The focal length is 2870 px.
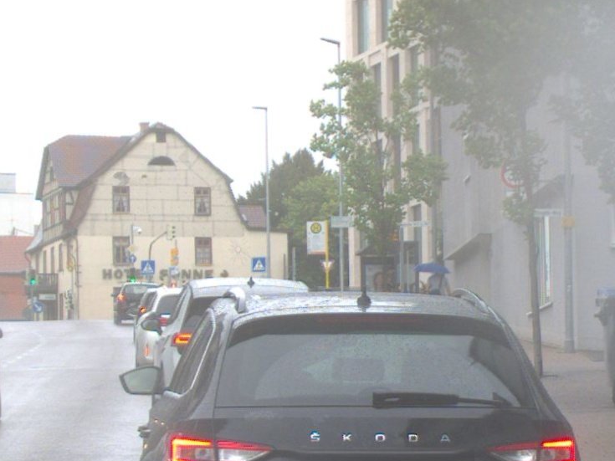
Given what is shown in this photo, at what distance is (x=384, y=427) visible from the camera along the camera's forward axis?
1045 cm

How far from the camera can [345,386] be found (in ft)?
34.5

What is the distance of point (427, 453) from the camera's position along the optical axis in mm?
10441

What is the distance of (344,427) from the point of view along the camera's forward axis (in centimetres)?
1044

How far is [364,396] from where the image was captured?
10.5 m

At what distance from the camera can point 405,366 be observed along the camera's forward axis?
10.4 m

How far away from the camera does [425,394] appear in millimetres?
10514
